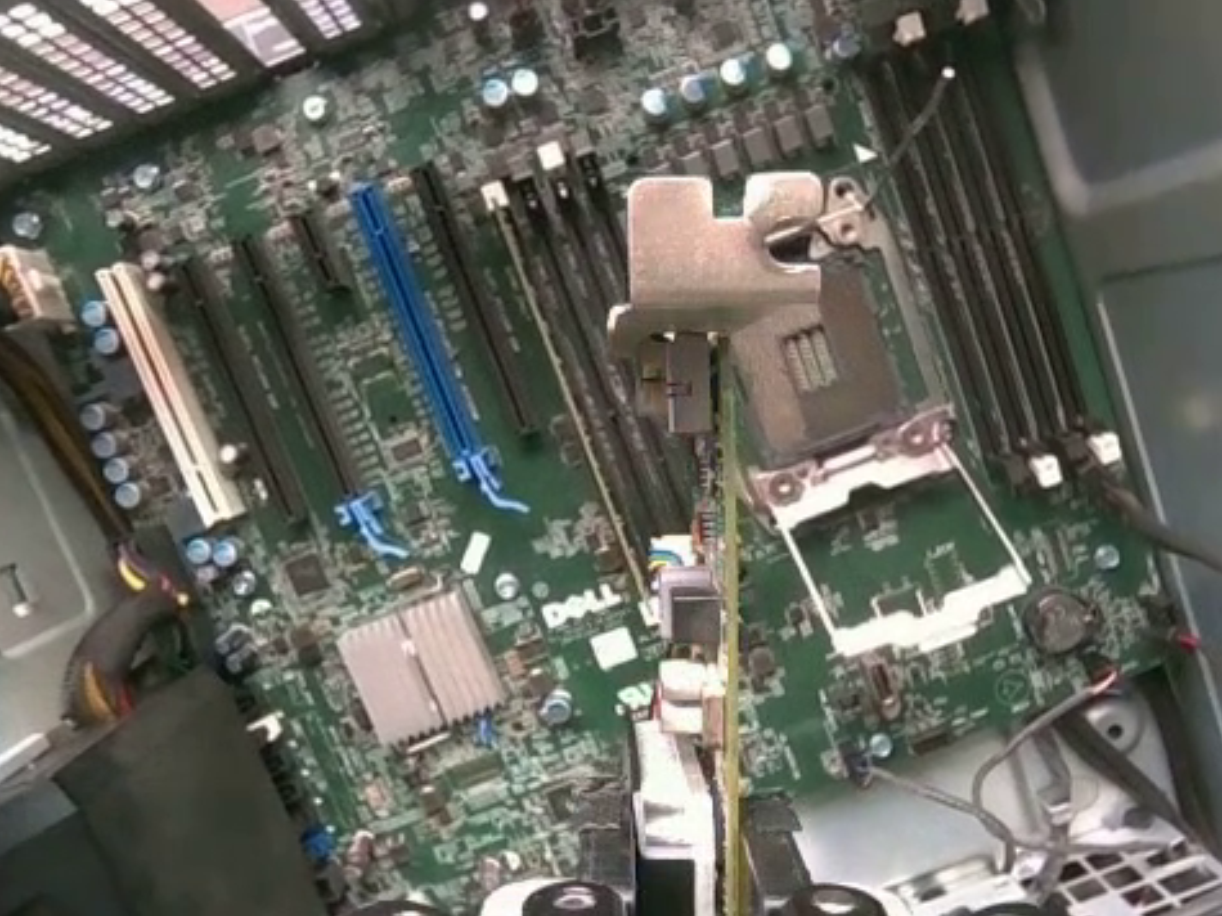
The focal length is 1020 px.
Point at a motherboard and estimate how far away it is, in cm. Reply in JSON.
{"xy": [343, 284], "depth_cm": 32.0}
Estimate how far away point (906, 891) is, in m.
0.375
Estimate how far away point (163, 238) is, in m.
0.323
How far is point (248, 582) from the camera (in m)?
0.339
